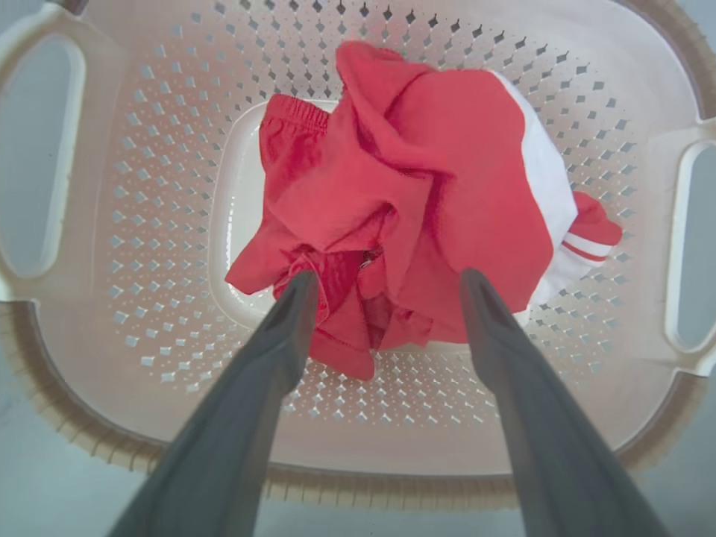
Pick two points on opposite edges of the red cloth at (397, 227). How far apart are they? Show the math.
Physical span ≈ 17.7 cm
Edge pixels: (363, 378), (434, 71)
Span in pixels = √((434 - 363)² + (378 - 71)²) = 315 px
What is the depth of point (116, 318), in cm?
17.5
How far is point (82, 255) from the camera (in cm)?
16.2
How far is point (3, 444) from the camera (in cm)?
27.1
